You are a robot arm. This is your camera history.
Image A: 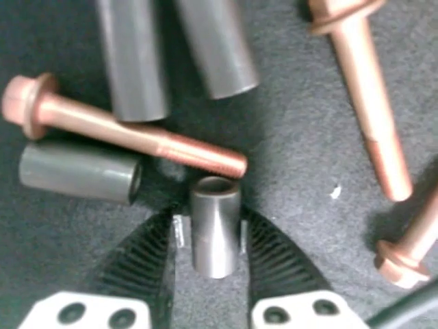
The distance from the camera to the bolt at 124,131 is 11.9 cm.
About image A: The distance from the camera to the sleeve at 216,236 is 11.8 cm.
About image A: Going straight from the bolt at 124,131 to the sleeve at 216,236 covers 5.3 cm.
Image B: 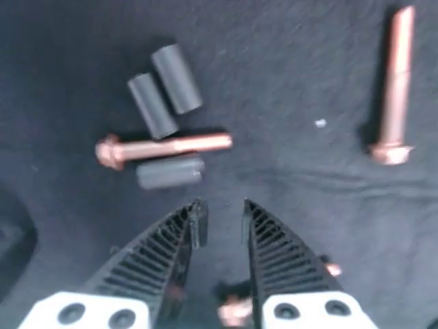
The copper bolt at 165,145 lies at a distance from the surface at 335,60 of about 10.6 cm.
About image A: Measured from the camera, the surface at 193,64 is 12.2 cm away.
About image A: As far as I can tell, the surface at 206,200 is 11.4 cm from the camera.
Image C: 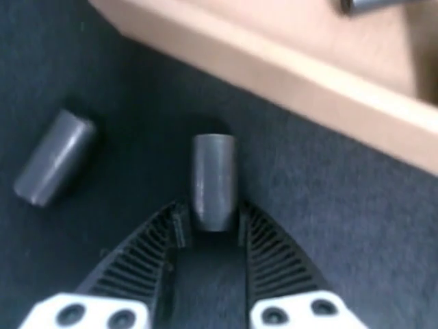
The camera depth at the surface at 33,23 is 15.9 cm.
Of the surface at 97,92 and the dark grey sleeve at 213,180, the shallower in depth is the dark grey sleeve at 213,180.
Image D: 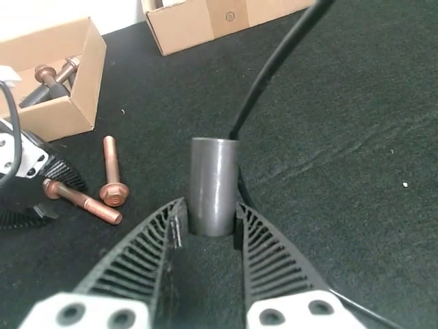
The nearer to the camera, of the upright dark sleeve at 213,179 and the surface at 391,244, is the upright dark sleeve at 213,179.
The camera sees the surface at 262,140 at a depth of 24.3 cm.
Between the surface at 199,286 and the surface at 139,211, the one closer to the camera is the surface at 199,286.
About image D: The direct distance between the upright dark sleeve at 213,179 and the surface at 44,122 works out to 22.1 cm.
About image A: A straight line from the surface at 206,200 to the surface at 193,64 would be 5.3 cm long.
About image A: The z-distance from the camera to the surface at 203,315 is 16.2 cm.
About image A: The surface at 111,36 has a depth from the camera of 10.3 cm.
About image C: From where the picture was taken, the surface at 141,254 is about 9.6 cm away.
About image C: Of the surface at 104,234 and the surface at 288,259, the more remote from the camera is the surface at 104,234.
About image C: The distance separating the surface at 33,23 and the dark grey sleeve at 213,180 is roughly 12.6 cm.
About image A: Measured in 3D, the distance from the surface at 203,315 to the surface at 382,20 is 15.5 cm.
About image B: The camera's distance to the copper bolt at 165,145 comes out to 18.7 cm.
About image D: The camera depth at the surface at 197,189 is 11.7 cm.
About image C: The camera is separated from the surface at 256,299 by 8.2 cm.
